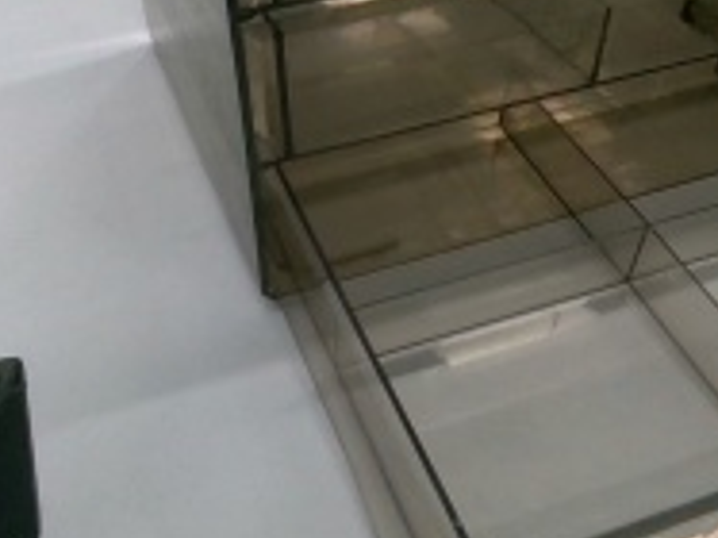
Give the 3D distance separating pixel (167, 140) and pixel (120, 470). Use inches.
4.5 inches

Is pixel (21, 251) at less than 4 inches from the camera? Return a boolean.
False

Give the depth of pixel (120, 470) relative to the camera. Use inches.
6.5 inches

Which is nearer to us in this shot, pixel (635, 117) or pixel (32, 378)?
Pixel (32, 378)

Is it pixel (493, 78) or pixel (167, 140) that's closer to the camera?
Pixel (493, 78)

How far into the scene is pixel (600, 432), counting from the camera, in inches?
6.8 inches

